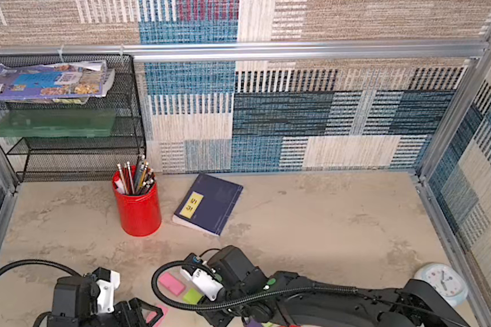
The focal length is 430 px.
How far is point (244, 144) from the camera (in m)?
1.203
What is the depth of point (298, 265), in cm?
104.2
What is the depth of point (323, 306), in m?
0.594
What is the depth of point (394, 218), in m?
1.146
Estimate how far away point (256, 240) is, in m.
1.125
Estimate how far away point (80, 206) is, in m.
1.173
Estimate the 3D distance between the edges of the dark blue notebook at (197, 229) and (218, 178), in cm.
17.7
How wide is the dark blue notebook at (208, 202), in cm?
14.9
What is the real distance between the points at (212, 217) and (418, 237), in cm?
53.2
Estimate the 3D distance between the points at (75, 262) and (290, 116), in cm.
66.5
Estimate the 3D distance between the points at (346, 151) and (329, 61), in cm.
30.2
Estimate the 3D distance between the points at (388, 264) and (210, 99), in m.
0.596
